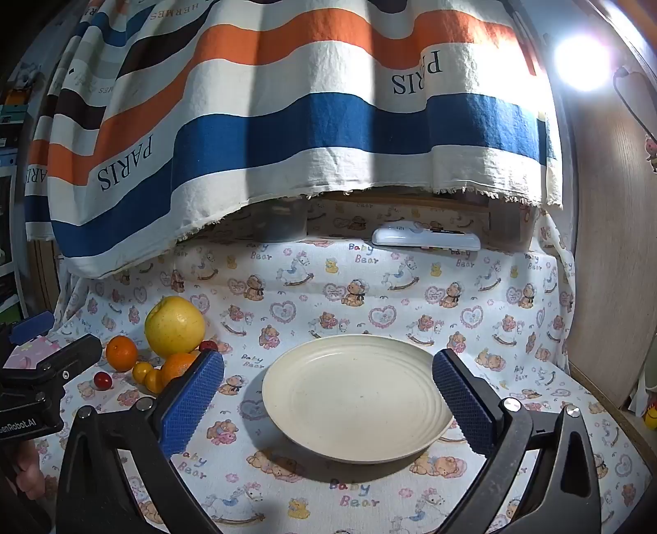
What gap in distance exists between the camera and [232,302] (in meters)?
0.34

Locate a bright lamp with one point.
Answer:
[581, 62]

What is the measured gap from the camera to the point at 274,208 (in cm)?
31.2

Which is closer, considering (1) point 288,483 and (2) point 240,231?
(1) point 288,483

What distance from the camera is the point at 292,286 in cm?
31.9

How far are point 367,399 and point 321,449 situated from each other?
79 millimetres

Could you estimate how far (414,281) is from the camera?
304 millimetres

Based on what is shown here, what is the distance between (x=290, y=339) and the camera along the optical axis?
1.095ft

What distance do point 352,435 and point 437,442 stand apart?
0.08m

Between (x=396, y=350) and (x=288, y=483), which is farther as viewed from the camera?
(x=396, y=350)

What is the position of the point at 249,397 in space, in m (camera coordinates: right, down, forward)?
(-0.084, 0.127, 0.237)

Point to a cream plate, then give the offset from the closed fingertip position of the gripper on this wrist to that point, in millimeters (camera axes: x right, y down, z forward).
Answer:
(357, 397), offset (29, 86, 107)

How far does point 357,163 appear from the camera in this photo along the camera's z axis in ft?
0.81

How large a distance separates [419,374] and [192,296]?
0.33 m

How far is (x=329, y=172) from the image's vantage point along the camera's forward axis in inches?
9.10

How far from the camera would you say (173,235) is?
21.3 cm

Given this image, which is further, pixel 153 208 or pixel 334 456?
pixel 153 208

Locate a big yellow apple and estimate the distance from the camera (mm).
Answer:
[175, 325], 254 mm

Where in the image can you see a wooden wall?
(616, 247)

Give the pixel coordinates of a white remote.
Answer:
[427,237]

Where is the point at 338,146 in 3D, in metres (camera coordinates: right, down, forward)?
(0.010, -0.129, 0.226)

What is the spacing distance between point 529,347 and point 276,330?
377mm
